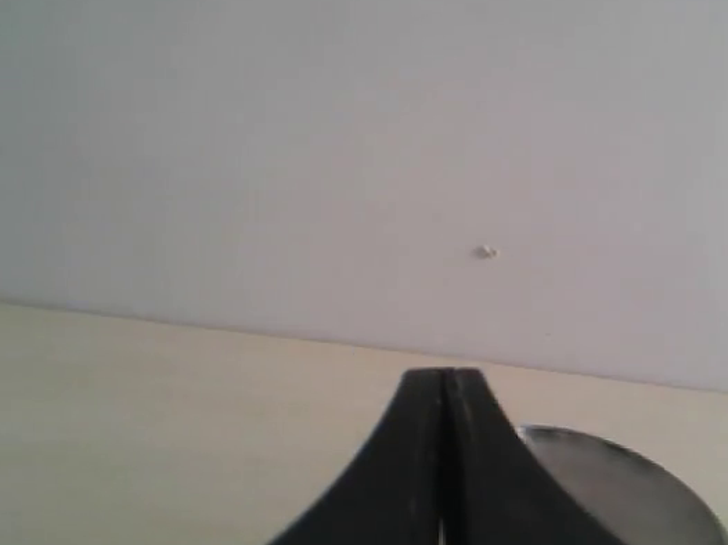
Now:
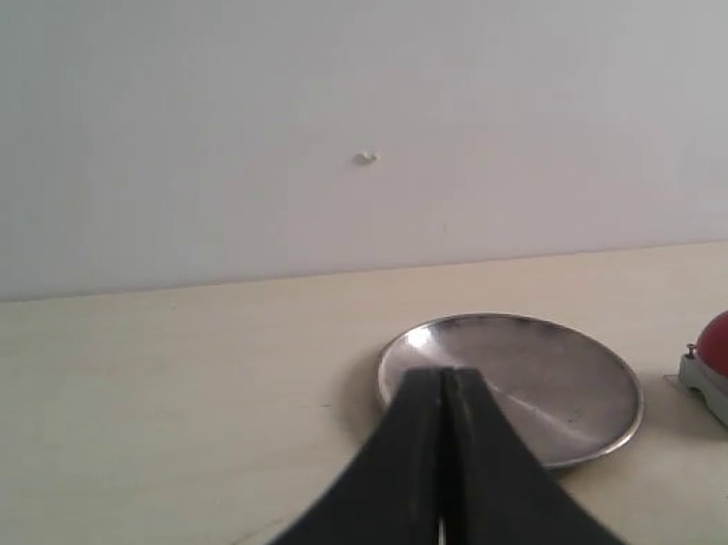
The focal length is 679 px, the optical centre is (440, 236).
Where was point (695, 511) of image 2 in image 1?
out of view
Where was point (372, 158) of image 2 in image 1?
[492, 252]
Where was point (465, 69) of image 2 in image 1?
[597, 188]
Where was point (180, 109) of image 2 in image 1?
[331, 180]
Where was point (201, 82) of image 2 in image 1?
[355, 159]
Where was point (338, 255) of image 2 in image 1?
[439, 339]
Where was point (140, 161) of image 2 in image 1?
[286, 219]
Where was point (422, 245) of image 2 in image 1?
[522, 346]
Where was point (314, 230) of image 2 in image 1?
[423, 311]
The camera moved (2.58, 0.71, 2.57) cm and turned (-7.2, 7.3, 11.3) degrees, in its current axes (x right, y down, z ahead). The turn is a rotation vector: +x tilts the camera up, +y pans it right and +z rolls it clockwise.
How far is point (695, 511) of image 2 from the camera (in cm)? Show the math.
Match in image 1: out of view, so can't triangulate
Depth by eye ≈ 41.6 cm
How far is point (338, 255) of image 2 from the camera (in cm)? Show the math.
Match in image 1: (439, 339)
Lens distortion: small
Corrected for the turn = (439, 339) rotated by (7.2, -7.3, -11.3) degrees = (365, 260)
Parallax in x = 365 − 338 = 27 px
Pixels from centre = 365 − 440 = -75 px
Depth = (focal length × move right − pixels from centre × move ahead) ÷ parallax = (679 × 2.58 − (-75) × 2.57) ÷ 27 = (1751.82 − (-192.75)) ÷ 27 = 1944.57 ÷ 27 = 72.0 cm
